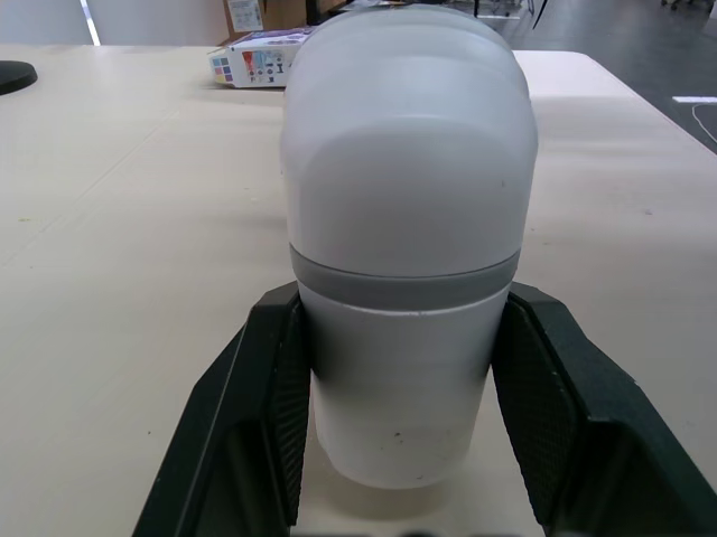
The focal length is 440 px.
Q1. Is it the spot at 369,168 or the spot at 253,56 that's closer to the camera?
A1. spot at 369,168

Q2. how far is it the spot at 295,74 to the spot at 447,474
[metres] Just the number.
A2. 0.090

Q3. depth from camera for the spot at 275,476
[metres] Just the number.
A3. 0.066

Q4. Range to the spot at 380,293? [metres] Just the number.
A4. 0.069

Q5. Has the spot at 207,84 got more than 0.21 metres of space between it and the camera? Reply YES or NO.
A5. YES

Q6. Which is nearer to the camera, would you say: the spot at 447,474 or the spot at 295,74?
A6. spot at 295,74

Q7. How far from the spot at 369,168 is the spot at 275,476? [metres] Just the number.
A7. 0.048

